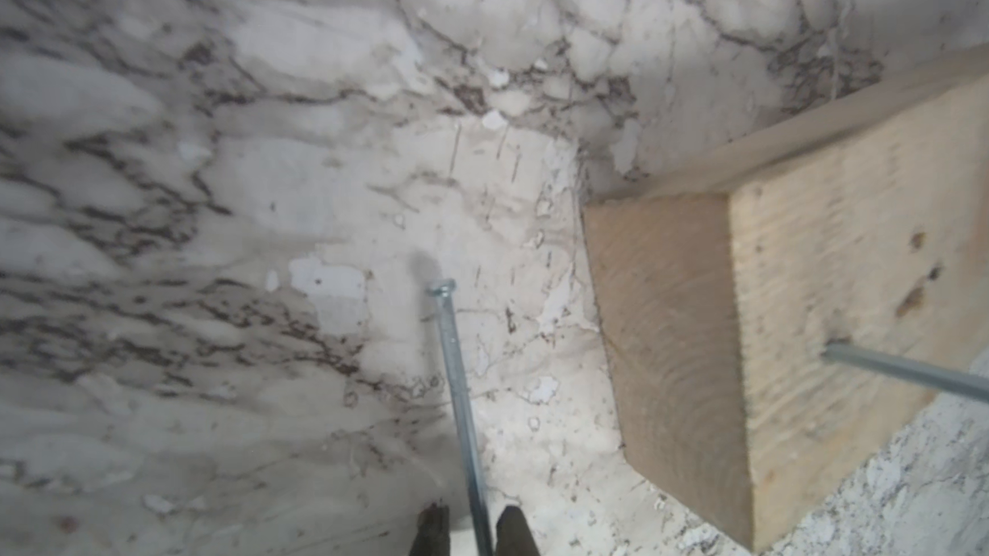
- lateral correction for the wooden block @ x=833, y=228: right
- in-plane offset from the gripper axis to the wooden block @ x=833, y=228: 73 mm to the right / 67 mm up
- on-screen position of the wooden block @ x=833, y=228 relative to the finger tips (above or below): above
